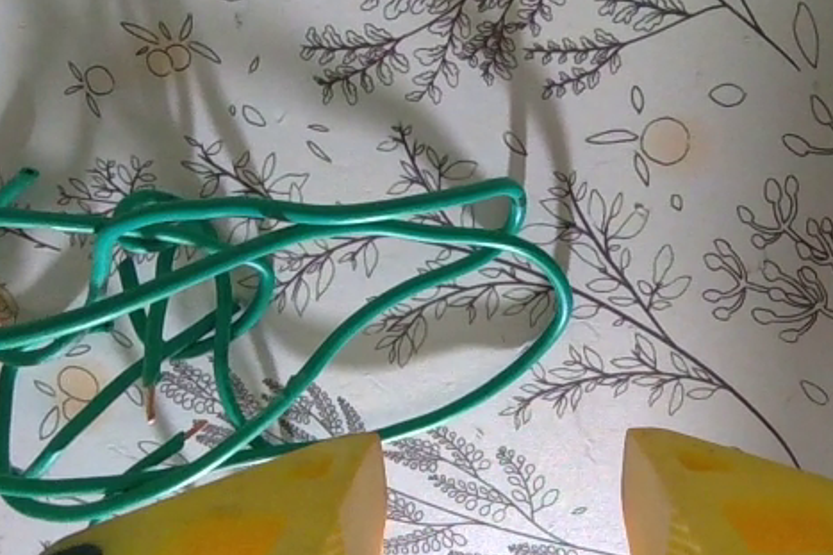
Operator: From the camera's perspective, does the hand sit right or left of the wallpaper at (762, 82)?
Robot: left
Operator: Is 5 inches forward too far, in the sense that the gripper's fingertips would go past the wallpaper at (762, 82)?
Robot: yep
